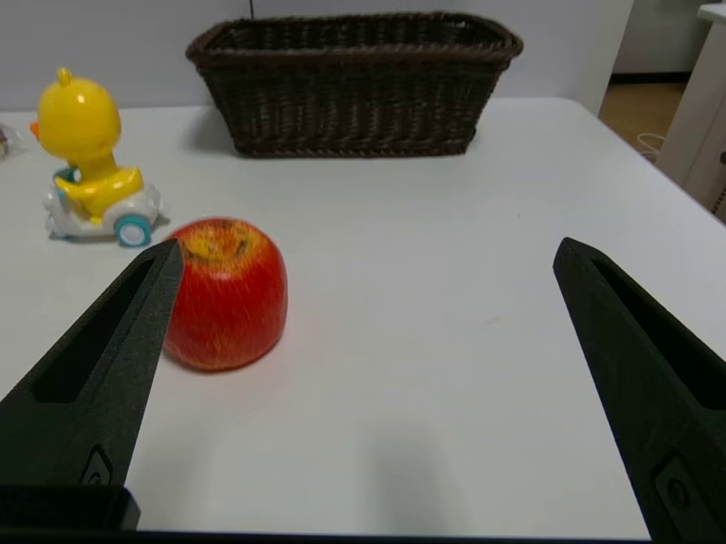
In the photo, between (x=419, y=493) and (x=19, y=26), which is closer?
(x=419, y=493)

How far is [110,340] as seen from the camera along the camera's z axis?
0.089 meters

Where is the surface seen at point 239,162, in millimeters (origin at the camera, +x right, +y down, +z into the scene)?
(-130, -114, 507)

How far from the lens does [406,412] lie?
0.264 metres

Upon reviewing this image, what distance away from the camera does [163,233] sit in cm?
39.7

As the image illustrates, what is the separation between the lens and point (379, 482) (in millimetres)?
231

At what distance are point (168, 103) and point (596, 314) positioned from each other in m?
0.650

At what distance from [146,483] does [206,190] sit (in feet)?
0.978

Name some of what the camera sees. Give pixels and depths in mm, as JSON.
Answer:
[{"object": "apple", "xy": [226, 290], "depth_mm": 249}]

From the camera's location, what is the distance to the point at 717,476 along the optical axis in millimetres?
75

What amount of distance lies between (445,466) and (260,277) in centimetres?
13.3

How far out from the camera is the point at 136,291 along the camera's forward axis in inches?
4.06

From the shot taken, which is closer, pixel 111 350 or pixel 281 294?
pixel 111 350

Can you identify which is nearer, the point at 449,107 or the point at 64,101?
the point at 64,101

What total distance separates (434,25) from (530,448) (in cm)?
50.1

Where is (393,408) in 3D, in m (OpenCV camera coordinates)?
(0.016, 0.073, 0.266)

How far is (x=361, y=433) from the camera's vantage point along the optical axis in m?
0.252

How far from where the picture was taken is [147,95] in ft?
2.054
